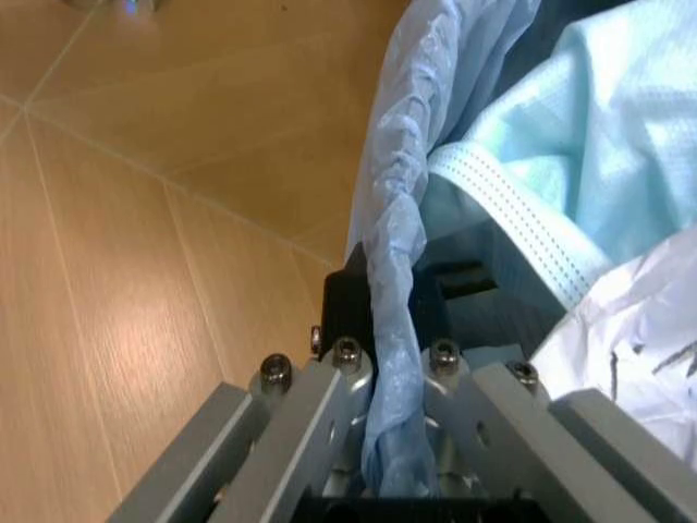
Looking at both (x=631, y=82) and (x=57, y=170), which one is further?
(x=57, y=170)

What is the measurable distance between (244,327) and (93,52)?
16.04 inches

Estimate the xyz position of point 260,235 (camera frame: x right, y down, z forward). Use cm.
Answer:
(-13.4, -3.5, 55.7)

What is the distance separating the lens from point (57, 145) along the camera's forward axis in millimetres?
504

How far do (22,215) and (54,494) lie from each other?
10.65 inches

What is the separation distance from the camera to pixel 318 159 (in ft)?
2.053

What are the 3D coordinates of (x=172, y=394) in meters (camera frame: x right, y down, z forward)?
(-0.227, 0.126, 0.463)

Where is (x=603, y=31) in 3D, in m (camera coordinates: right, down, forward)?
(0.135, -0.092, 0.186)

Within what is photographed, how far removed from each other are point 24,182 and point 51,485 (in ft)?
0.980

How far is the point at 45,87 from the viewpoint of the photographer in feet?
1.708

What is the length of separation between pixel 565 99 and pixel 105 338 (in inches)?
20.64

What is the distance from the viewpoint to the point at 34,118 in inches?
19.87

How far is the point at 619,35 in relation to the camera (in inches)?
7.30

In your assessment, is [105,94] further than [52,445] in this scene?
Yes

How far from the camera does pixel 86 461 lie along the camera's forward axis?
1.370ft

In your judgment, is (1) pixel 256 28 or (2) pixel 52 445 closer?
(2) pixel 52 445

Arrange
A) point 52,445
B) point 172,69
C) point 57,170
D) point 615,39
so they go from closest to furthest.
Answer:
point 615,39, point 52,445, point 57,170, point 172,69

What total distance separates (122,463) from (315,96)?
1.704 ft

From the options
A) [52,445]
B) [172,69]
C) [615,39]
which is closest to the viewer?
[615,39]

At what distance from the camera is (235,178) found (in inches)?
22.46

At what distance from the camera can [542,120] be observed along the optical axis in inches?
7.67

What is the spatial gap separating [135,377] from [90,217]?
182mm

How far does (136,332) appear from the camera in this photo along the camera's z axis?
470 mm
